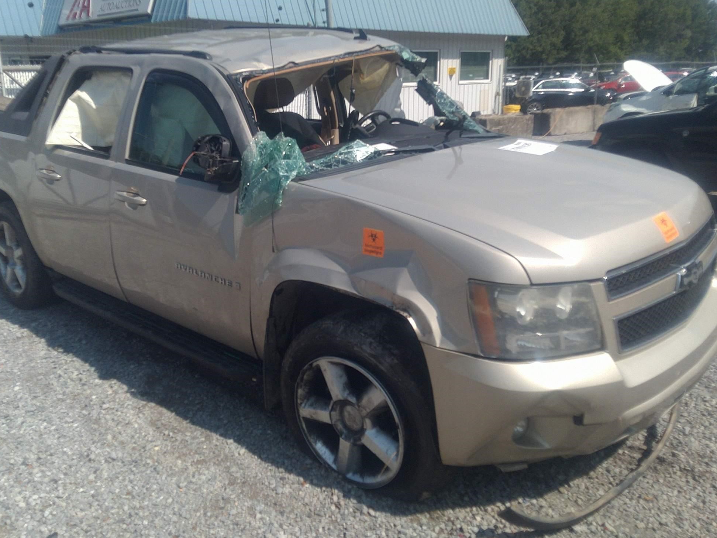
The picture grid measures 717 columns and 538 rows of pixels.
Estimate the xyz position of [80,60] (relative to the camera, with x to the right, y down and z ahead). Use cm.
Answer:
(-182, -136, 452)

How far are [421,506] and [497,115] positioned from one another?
52.4 feet

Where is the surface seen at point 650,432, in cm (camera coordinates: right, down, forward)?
(144, 81, 362)

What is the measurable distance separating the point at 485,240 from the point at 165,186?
1.86 meters

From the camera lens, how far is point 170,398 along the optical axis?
160 inches

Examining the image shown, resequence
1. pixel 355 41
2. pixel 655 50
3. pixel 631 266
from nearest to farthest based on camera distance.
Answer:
pixel 631 266 → pixel 355 41 → pixel 655 50

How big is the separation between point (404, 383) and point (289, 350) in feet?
2.11

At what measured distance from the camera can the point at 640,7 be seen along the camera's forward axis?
258 feet

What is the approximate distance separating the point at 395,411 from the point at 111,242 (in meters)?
2.14

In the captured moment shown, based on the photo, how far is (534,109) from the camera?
26.4m

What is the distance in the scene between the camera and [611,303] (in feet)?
8.77

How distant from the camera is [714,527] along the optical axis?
9.73ft

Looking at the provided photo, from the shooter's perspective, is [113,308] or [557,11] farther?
[557,11]

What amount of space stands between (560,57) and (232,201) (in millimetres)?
66734

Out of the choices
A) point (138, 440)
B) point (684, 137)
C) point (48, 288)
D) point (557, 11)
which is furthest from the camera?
point (557, 11)

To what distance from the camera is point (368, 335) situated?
9.60 feet

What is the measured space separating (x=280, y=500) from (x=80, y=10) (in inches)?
672

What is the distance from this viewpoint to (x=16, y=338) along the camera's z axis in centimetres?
495

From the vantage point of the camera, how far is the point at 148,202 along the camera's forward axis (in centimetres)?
379

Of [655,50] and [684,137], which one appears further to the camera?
[655,50]

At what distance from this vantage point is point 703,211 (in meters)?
3.39

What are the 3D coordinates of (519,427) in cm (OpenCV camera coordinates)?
(59, 58, 268)

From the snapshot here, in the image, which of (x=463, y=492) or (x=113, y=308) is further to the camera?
(x=113, y=308)
